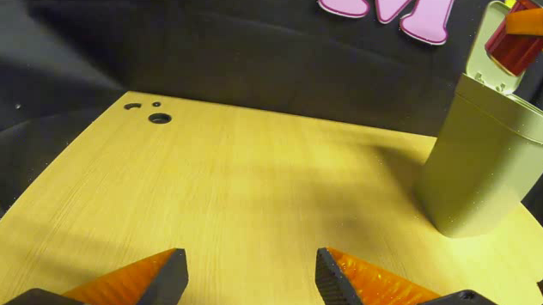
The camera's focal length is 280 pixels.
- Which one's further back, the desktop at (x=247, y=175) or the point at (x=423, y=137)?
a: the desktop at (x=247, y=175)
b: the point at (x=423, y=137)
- b
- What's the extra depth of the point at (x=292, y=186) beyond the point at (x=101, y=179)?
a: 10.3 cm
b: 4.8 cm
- a
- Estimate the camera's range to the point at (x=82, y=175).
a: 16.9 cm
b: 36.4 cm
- b
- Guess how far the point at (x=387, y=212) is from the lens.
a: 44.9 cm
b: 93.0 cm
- a
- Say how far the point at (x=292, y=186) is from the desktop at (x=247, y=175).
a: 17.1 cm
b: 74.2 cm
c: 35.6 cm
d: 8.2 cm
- d
